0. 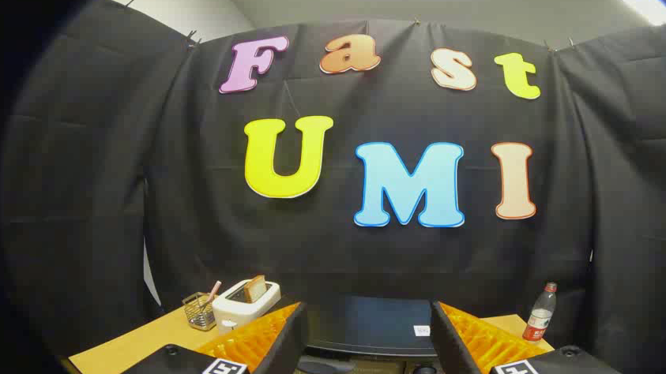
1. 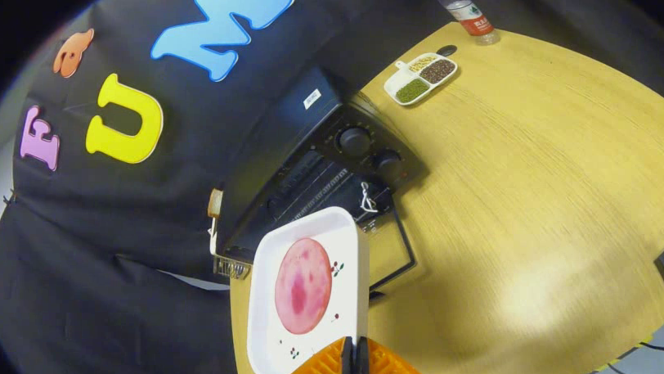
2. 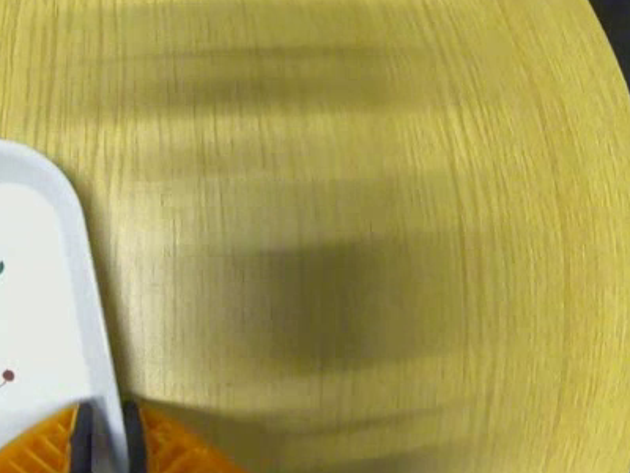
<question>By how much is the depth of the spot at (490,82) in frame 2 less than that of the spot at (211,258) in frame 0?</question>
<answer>63.5 cm</answer>
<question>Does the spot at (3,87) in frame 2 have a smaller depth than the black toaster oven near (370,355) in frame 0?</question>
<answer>yes</answer>
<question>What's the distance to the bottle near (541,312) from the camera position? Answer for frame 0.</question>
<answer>37.2 cm</answer>
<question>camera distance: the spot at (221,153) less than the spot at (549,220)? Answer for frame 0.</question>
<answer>no</answer>
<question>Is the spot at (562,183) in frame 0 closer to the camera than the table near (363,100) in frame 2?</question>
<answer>no</answer>
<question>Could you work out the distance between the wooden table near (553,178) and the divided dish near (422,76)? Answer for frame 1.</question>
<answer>39.2 cm</answer>
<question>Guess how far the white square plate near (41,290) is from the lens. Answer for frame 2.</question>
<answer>13.6 cm</answer>
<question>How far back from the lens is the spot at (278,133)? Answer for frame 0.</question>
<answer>83.0 cm</answer>
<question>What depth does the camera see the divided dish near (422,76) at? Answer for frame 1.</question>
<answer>51.1 cm</answer>
